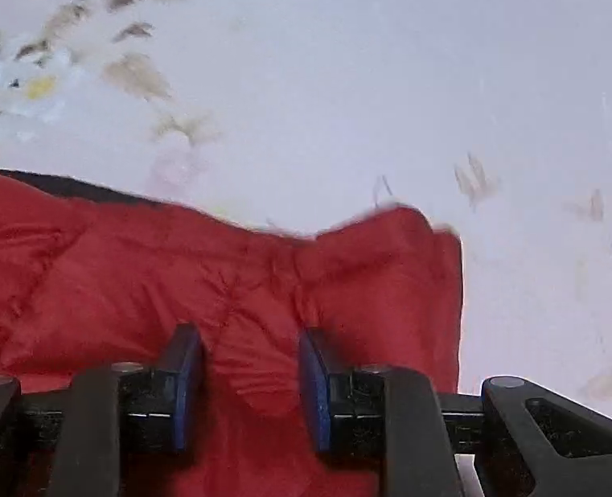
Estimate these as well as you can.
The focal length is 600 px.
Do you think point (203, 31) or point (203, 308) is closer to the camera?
point (203, 308)

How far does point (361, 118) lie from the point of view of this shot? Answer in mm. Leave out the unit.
263

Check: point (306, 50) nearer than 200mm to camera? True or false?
false

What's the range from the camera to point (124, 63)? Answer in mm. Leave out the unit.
308

